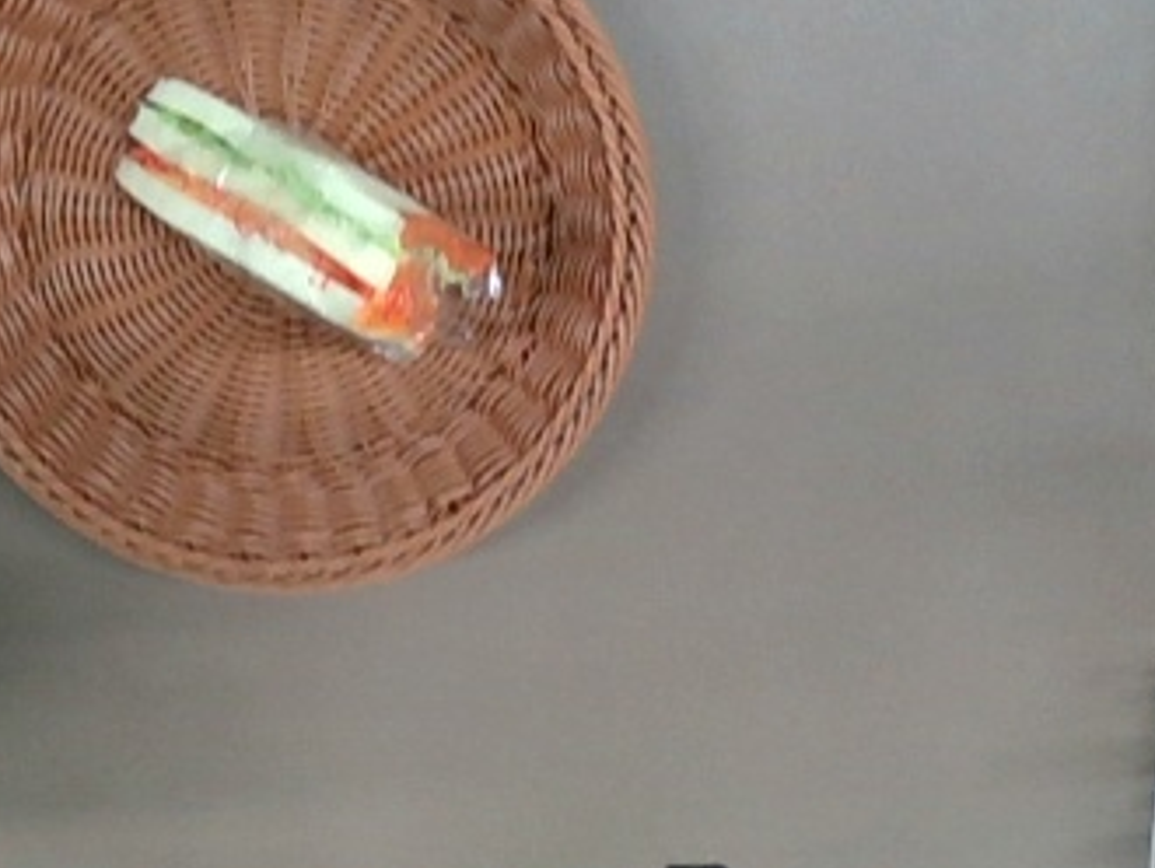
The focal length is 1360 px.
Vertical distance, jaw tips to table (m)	0.442
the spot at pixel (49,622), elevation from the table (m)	0.000
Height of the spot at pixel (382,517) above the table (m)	0.040
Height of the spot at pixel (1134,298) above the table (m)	0.000
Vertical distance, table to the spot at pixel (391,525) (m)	0.044
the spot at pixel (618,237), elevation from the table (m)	0.055
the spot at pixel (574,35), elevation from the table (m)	0.056
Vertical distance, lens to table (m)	0.585
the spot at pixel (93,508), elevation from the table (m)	0.052
